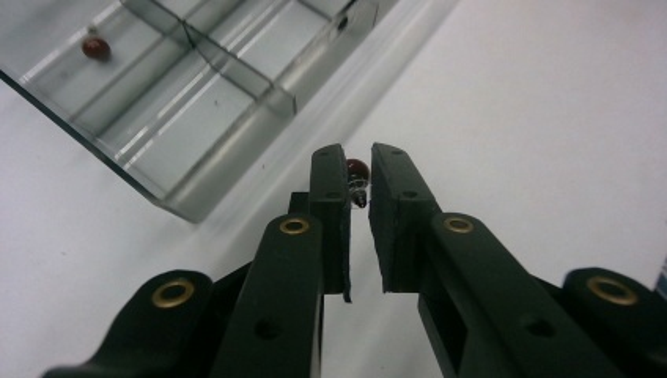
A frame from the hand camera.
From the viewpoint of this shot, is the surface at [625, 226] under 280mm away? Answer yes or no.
yes
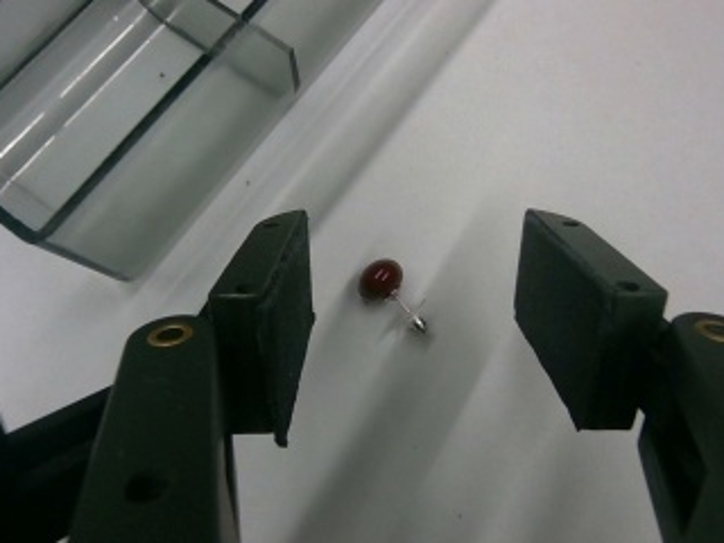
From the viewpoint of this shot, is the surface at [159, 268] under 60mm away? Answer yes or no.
no
